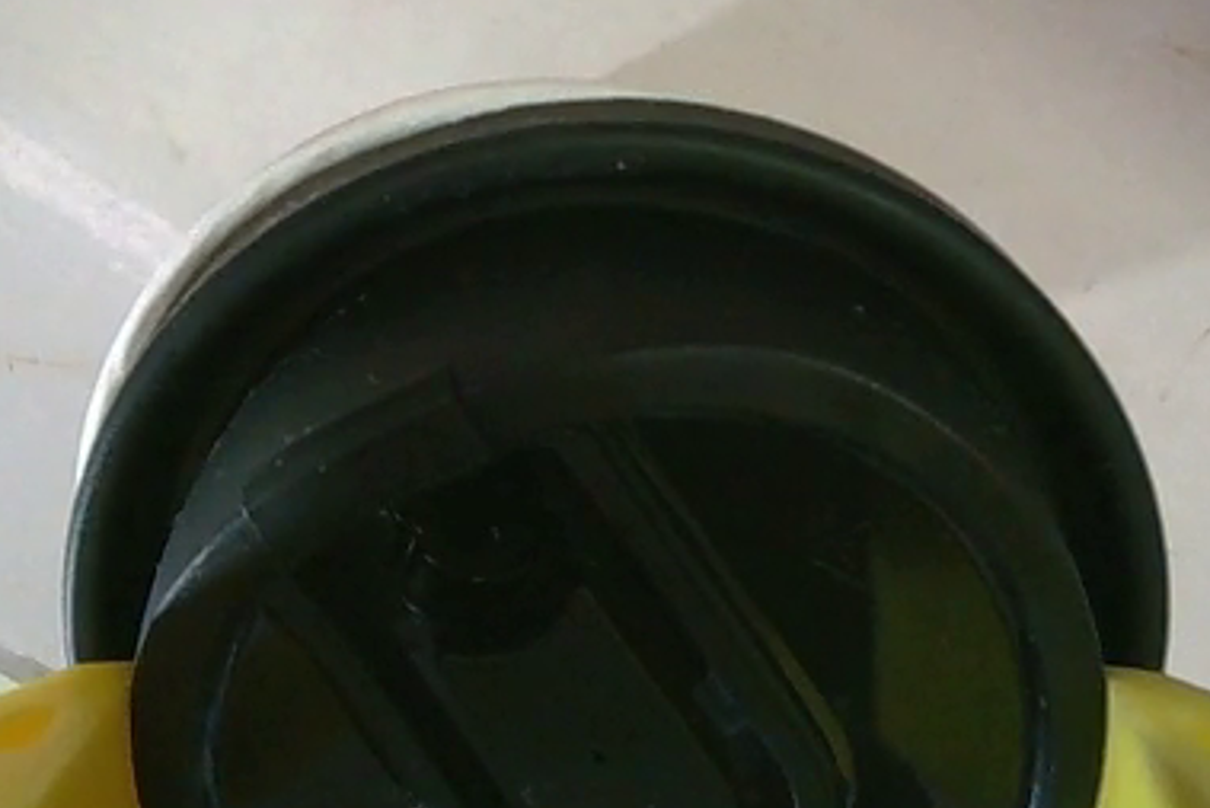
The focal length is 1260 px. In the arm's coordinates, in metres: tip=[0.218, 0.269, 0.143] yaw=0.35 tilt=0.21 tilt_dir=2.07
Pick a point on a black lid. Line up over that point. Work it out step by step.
Black lid: at (620, 685)
Going straight down, the gripper lands at: (622, 733)
Error right in the picture ≈ 0.000 m
Error up in the picture ≈ 0.004 m
Picture right, in the arm's axes = (cos(yaw), sin(yaw)) = (cos(0.35), sin(0.35)) = (0.939, 0.343)
Picture up, in the arm's axes = (-sin(yaw), cos(yaw)) = (-0.343, 0.939)
Move = error right × picture right + error up × picture up = 0.000 × (0.939, 0.343) + 0.004 × (-0.343, 0.939) = (-0.001, 0.004) m
Target = tip + move = (0.218, 0.269) + (-0.001, 0.004) = (0.217, 0.273) m
Length of the move = √((-0.001)² + 0.004²) = 0.004 m
Lined up to begin with (within 0.02 m)? 0.004 < 0.02, so yes
